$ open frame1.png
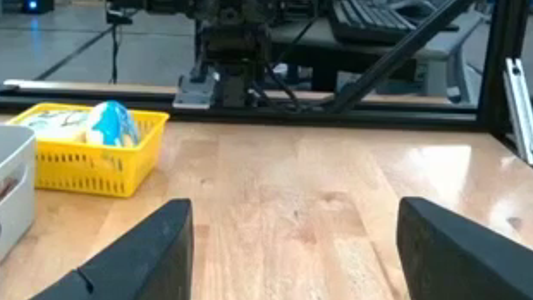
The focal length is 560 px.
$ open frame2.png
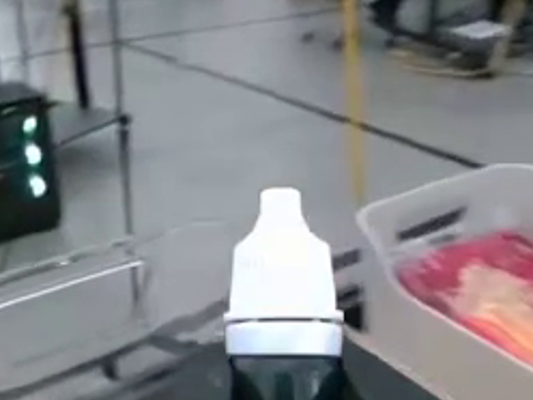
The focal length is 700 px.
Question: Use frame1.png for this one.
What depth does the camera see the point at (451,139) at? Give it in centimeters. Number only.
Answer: 74.4

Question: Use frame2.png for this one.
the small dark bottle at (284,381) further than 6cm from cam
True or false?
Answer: True

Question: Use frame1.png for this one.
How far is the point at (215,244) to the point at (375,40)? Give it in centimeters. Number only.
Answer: 62.4

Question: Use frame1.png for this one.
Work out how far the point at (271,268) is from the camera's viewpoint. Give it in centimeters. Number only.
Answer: 44.0

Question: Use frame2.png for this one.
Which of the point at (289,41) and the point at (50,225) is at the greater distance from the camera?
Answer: point at (289,41)

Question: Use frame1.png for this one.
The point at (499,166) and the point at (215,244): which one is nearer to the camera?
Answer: point at (215,244)

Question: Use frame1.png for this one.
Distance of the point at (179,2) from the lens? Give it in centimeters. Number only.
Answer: 57.6

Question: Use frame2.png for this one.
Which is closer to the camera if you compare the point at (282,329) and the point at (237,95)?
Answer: point at (282,329)

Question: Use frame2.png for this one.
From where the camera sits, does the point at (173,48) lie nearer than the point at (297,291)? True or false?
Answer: False

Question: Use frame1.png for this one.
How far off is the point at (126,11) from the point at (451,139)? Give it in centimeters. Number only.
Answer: 82.1

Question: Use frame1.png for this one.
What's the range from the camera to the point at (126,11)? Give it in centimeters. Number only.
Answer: 125.5

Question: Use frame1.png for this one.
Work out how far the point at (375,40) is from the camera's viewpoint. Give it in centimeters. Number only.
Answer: 97.9

